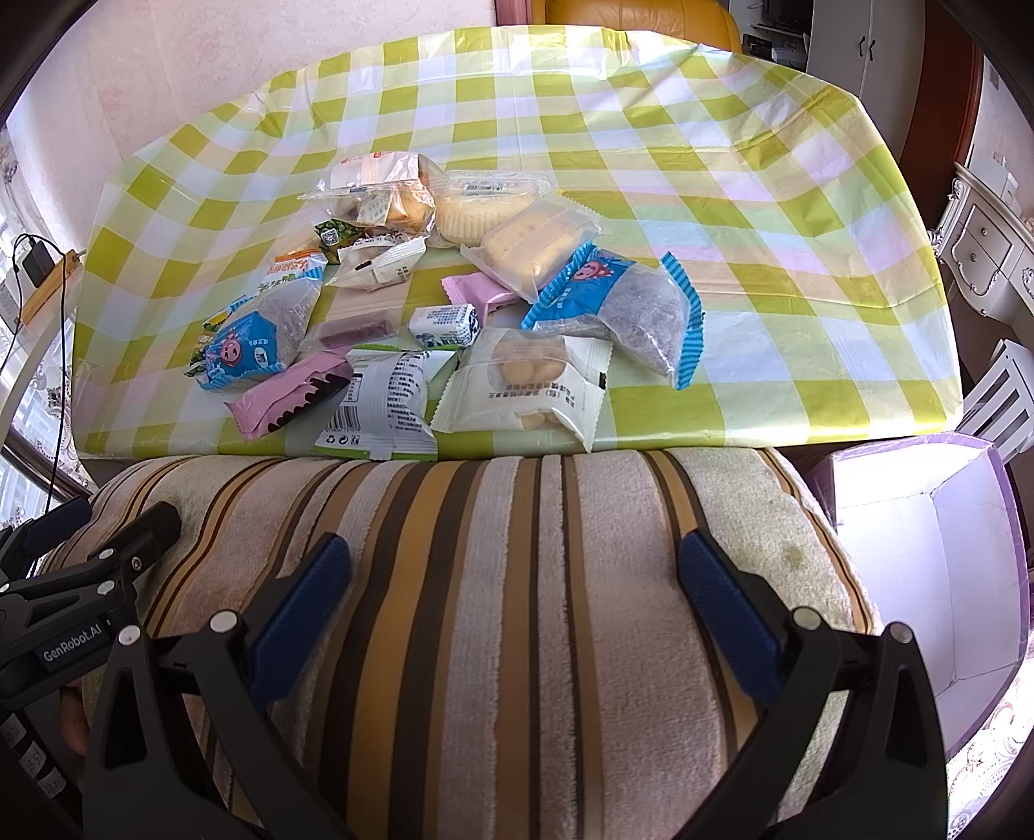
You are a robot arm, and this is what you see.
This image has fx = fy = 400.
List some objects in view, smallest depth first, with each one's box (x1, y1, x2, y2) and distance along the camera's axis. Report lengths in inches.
striped cushion: [49, 449, 878, 840]; 3.4 in
pink snack packet: [225, 348, 352, 439]; 6.4 in
white green snack packet: [313, 350, 456, 461]; 6.6 in
blue snack bag: [522, 242, 703, 390]; 6.6 in
blue snack bag: [198, 277, 322, 390]; 7.0 in
small white snack packet: [431, 328, 612, 452]; 7.0 in
packaged yellow bread: [460, 194, 602, 303]; 7.3 in
small white snack packet: [409, 304, 480, 349]; 7.7 in
pink snack packet: [441, 272, 522, 326]; 8.0 in
small white snack packet: [329, 234, 426, 291]; 8.3 in
packaged yellow bread: [430, 171, 553, 247]; 9.0 in

